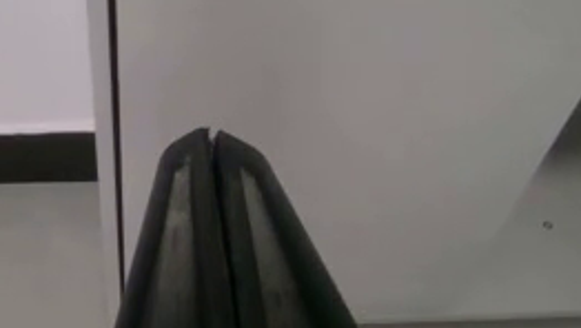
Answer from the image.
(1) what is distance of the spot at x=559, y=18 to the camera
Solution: It's 395 millimetres away.
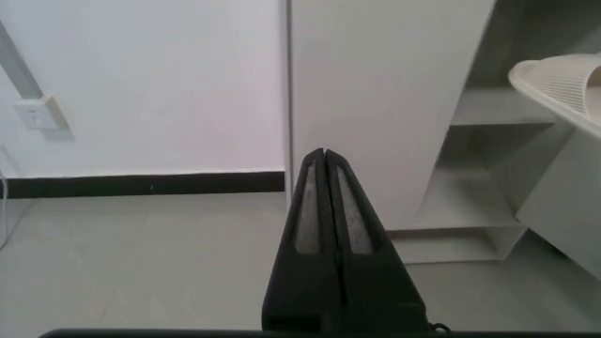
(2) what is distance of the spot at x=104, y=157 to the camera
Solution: It's 841 millimetres away.
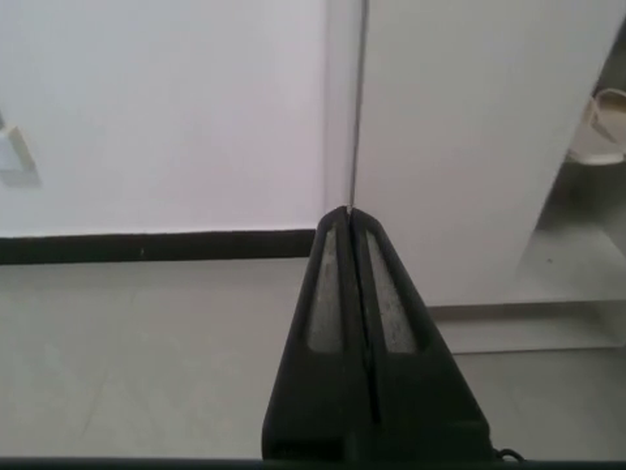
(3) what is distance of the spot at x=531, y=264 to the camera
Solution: It's 754 millimetres away.
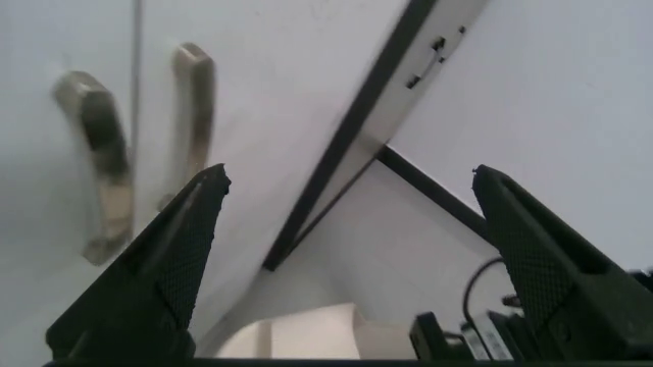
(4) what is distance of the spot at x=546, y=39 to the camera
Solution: It's 805 millimetres away.
